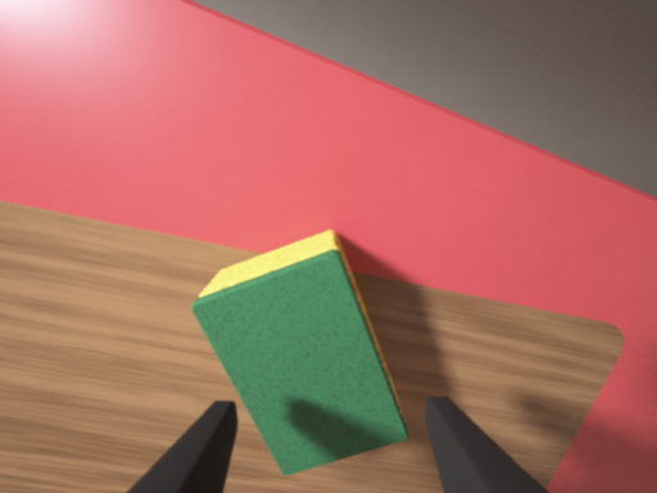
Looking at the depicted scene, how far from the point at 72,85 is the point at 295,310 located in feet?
0.40

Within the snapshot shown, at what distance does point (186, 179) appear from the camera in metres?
0.13

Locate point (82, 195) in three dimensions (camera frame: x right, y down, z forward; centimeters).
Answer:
(-10.4, -2.1, 13.5)

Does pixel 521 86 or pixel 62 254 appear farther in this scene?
pixel 521 86

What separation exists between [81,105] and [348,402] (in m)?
0.16

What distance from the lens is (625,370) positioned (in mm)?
165

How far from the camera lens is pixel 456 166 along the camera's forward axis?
0.439ft

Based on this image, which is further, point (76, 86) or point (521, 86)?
point (521, 86)

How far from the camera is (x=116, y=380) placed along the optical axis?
0.16m

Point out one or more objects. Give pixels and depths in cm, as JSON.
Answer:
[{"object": "sponge", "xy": [303, 353], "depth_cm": 11.8}]

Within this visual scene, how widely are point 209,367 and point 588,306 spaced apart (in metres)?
0.19

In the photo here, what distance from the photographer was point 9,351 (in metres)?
0.15

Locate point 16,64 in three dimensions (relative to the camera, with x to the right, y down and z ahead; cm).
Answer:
(-11.8, -6.8, 12.0)

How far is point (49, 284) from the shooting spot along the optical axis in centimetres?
14.5

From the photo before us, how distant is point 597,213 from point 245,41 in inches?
6.43

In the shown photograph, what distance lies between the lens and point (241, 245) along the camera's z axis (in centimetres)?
14.2

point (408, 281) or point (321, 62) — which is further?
point (408, 281)

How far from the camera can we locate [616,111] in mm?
519
